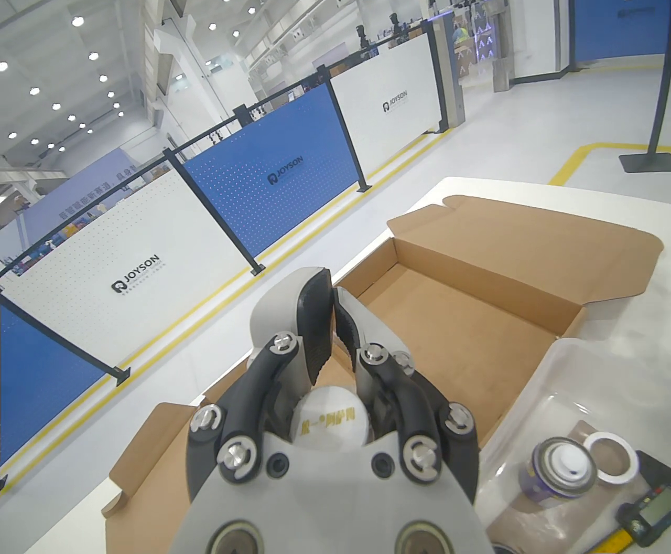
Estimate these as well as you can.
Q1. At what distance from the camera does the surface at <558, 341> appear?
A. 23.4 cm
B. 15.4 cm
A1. A. 23.4 cm

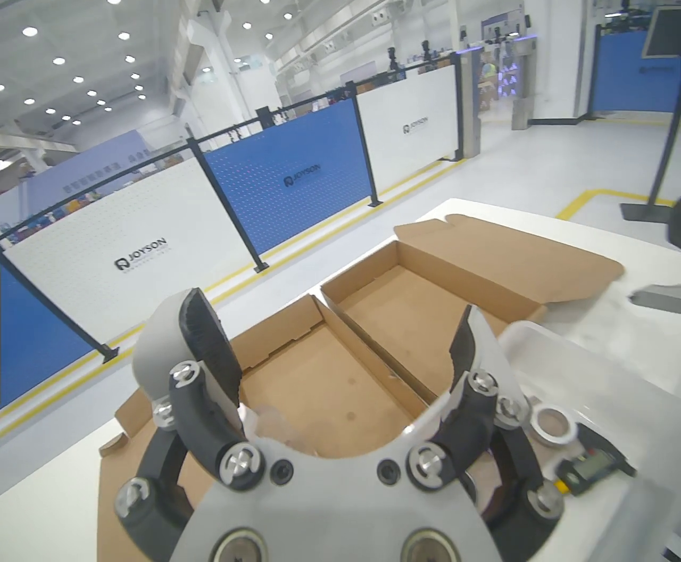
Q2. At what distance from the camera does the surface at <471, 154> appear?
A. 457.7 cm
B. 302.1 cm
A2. B. 302.1 cm

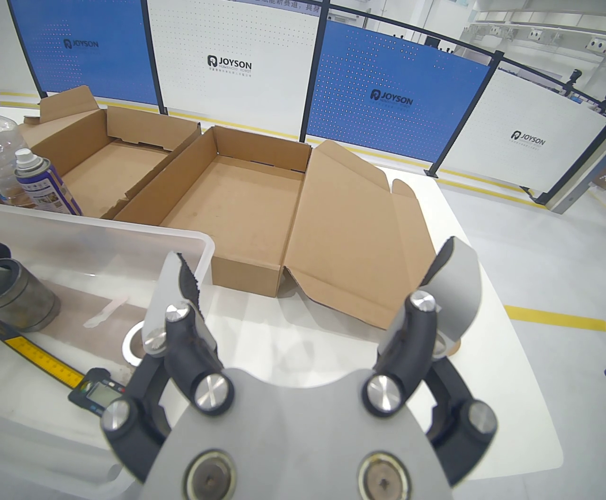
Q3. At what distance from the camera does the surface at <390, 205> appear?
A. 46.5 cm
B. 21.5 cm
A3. A. 46.5 cm

